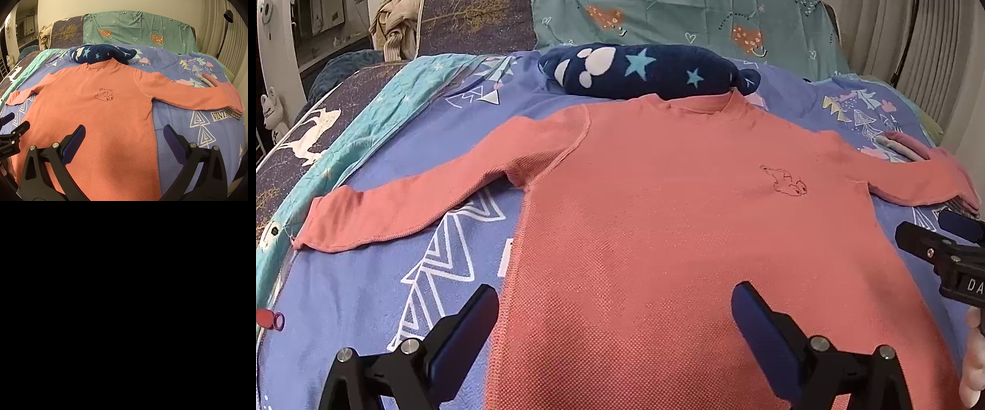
Of the point at 131,164 and the purple-blue patterned cover @ 178,124, the camera is farther from the purple-blue patterned cover @ 178,124.
Of the point at 64,64 and the green patterned sheet @ 131,30, the camera is farther from the green patterned sheet @ 131,30.
Of the point at 54,44 and the point at 190,92, the camera is farther from the point at 54,44.
Of the point at 163,162 and the point at 191,140, the camera is farther from the point at 191,140.
In camera coordinates, the point at 122,122 has a depth of 0.20 metres.
Straight-line distance, the green patterned sheet @ 131,30 to the purple-blue patterned cover @ 178,124: 1.04 metres.
